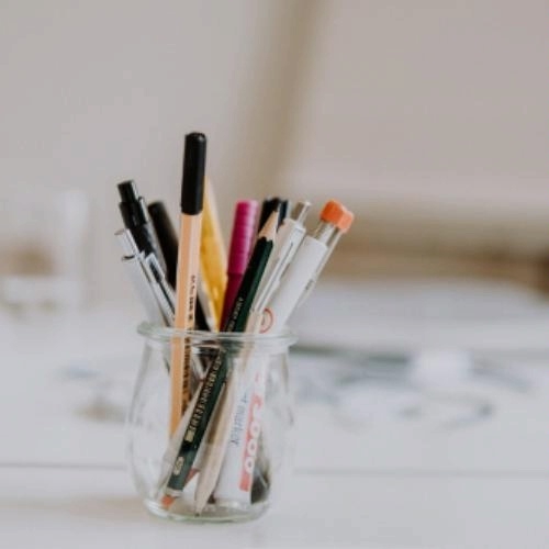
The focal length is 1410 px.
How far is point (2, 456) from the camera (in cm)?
90.8
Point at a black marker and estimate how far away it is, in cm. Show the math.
Position in the image: (171, 262)
Edge pixels: (152, 202), (209, 331)
Size in pixels = √((209 - 152)² + (331 - 202)²) = 141 px
Physical size ≈ 8.1 cm
Depth = focal length × physical size / size in pixels = 1410 × 8.1 / 141 = 81.0 cm
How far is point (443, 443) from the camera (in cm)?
100.9
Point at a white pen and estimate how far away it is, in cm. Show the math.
Position in the image: (306, 266)
Edge pixels: (265, 332), (343, 205)
Size in pixels = √((343 - 265)² + (332 - 205)²) = 149 px
Physical size ≈ 8.1 cm
Depth = focal length × physical size / size in pixels = 1410 × 8.1 / 149 = 76.7 cm
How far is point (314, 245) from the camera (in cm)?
76.6
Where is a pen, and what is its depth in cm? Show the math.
Position in the image: (188, 269)
Edge pixels: (172, 432), (197, 133)
Size in pixels = √((197 - 172)² + (432 - 133)²) = 300 px
Physical size ≈ 16.1 cm
Depth = focal length × physical size / size in pixels = 1410 × 16.1 / 300 = 75.7 cm
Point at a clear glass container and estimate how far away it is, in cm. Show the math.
Position in the image: (226, 433)
Edge pixels: (195, 518), (226, 334)
Size in pixels = √((226 - 195)² + (518 - 334)²) = 187 px
Physical size ≈ 10.3 cm
Depth = focal length × physical size / size in pixels = 1410 × 10.3 / 187 = 77.7 cm
